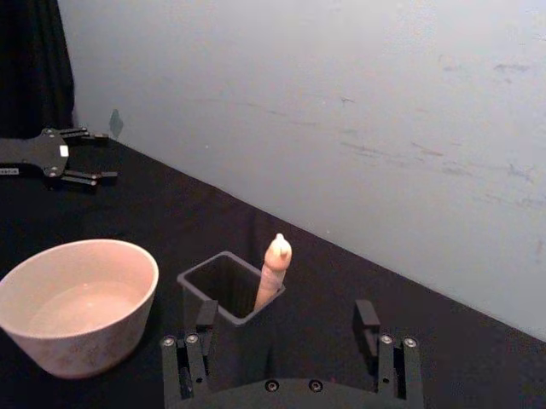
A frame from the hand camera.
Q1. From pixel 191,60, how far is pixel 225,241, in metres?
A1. about 0.36 metres

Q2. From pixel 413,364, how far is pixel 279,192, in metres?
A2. about 0.48 metres

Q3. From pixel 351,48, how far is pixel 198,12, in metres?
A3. about 0.30 metres

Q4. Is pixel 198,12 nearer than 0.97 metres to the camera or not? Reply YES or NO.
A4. YES

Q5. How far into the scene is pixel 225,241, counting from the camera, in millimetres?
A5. about 520 millimetres

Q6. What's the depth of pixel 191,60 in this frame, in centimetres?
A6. about 63 centimetres

